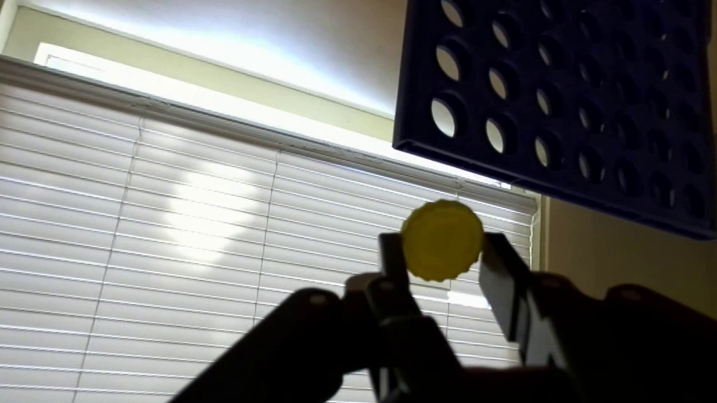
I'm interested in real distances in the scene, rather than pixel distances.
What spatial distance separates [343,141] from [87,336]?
1.504ft

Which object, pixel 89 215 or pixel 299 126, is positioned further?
pixel 299 126

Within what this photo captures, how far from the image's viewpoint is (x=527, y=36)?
0.27m

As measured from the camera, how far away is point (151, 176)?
629 mm

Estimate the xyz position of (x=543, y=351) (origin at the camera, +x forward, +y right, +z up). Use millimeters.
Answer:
(109, 43, -35)

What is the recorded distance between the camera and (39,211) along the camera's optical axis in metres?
0.57

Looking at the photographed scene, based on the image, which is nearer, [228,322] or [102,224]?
[102,224]

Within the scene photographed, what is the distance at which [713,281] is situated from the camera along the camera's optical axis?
39.37 inches

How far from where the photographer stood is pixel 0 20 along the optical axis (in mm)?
595

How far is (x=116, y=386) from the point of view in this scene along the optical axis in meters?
0.57

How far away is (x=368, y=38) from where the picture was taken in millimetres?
561

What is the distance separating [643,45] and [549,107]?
111 millimetres

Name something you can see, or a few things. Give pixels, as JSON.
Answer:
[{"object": "yellow ring", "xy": [441, 240]}]

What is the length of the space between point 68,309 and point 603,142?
1.941ft

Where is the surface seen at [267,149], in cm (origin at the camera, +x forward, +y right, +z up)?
(70.1, -13.6, 7.8)

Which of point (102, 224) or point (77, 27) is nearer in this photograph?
point (102, 224)

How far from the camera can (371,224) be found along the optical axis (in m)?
0.75

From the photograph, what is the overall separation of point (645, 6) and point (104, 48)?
0.66 metres
